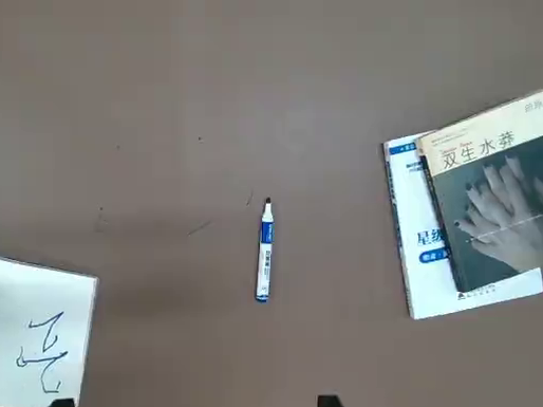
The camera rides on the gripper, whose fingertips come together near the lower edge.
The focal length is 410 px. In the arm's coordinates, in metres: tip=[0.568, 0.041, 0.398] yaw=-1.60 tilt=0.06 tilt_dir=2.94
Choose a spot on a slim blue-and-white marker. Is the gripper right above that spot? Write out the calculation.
Slim blue-and-white marker: pixel (267, 219)
Going straight down, the gripper lands at: (220, 245)
Gap right in the picture ~ 0.061 m
Gap up in the picture ~ 0.035 m
Picture right, in the arm's axes = (cos(yaw), sin(yaw)) = (cos(-1.60), sin(-1.60)) = (-0.029, -1.000)
Picture up, in the arm's axes = (-sin(yaw), cos(yaw)) = (1.000, -0.029)
Move = gap right * picture right + gap up * picture up = 0.061 * (-0.029, -1.000) + 0.035 * (1.000, -0.029) = (0.033, -0.062) m
New position = tip + move = (0.568, 0.041) + (0.033, -0.062) = (0.601, -0.021) m
Distance to move = sqrt(0.033**2 + (-0.062)**2) = 0.070 m
Lined up (within 0.02 m)? 0.070 >= 0.02, so no
